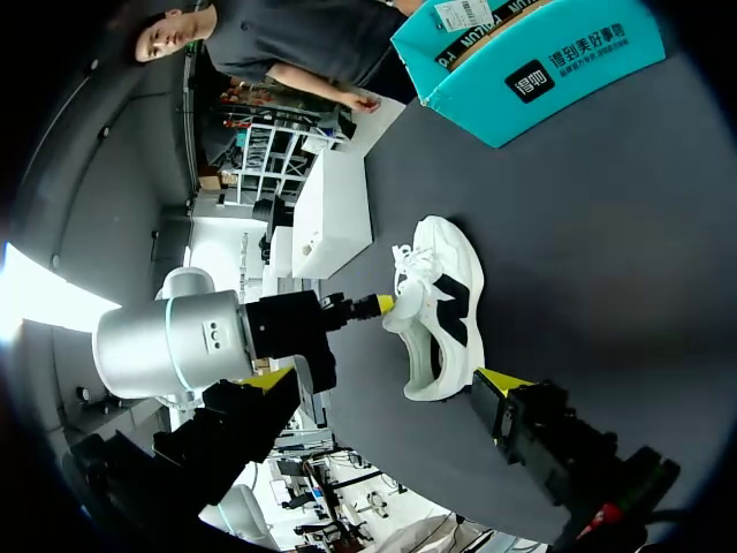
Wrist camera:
Operator: Depth to the surface at (296,146), please.
Robot: 345.9 cm.
Operator: From the camera's point of view, which is nearer: the surface at (305,385) or the surface at (219,339)?
Robot: The surface at (219,339).
Operator: What depth does the camera see the surface at (534,195) at?
Robot: 26.9 cm.
Operator: how far is it the surface at (534,195) to the surface at (219,339)
Robot: 40.2 cm.
Operator: Distance of the surface at (236,138) from the lens?
Robot: 248.7 cm.
Operator: How far is the surface at (296,146) located from the surface at (236,138)?
Robot: 117.1 cm.
